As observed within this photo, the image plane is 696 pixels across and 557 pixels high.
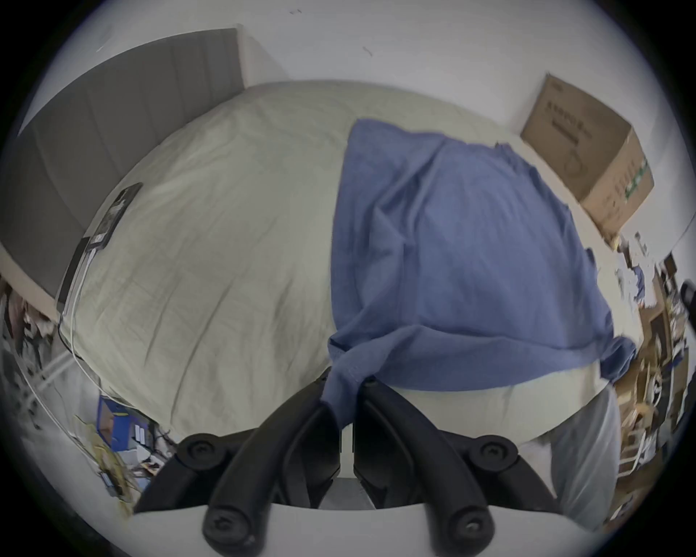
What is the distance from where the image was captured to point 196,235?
0.181 meters

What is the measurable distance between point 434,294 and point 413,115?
0.509 metres

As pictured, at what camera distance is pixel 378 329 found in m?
0.153

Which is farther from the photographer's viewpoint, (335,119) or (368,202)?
(335,119)

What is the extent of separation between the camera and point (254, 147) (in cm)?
27.0

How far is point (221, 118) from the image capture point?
1.188 feet

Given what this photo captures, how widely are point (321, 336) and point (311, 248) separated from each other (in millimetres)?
80

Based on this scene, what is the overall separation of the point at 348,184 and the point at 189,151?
35.5 centimetres

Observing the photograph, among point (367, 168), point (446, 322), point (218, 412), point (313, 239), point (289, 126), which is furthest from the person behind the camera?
point (289, 126)

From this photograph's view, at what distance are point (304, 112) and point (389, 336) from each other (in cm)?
48.4

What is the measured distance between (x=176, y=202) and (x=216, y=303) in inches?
7.27

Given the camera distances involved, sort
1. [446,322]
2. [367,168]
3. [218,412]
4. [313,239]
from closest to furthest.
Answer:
[218,412], [446,322], [313,239], [367,168]

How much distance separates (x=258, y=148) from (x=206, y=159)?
9.7 cm

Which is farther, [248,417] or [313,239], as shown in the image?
[313,239]

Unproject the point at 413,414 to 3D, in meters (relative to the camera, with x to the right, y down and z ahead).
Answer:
(0.024, 0.050, 0.063)

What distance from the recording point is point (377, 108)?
40.3 cm

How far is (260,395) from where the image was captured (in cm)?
12.3

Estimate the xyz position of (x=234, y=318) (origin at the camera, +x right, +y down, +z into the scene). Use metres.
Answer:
(-0.091, 0.031, 0.147)

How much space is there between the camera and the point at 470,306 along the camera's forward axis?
0.169 meters

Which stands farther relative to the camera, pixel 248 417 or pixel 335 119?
pixel 335 119

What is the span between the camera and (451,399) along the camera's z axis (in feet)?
0.479

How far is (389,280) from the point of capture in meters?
0.162

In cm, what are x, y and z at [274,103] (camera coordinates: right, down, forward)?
(-20.0, -47.8, 40.3)
